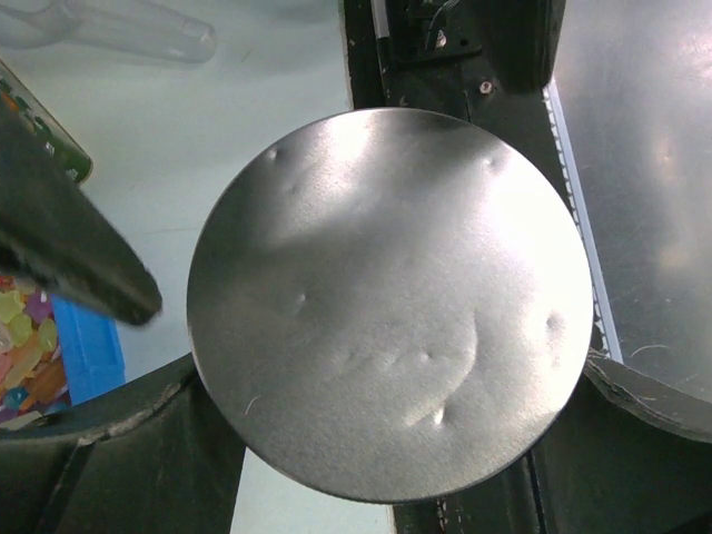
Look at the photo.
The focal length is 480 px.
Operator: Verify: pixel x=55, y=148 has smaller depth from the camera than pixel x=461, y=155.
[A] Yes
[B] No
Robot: B
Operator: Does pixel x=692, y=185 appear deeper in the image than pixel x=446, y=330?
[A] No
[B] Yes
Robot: B
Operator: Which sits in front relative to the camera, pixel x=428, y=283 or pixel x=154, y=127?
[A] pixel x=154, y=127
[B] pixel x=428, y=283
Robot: B
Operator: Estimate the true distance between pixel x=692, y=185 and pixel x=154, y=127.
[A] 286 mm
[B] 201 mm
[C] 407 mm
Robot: C
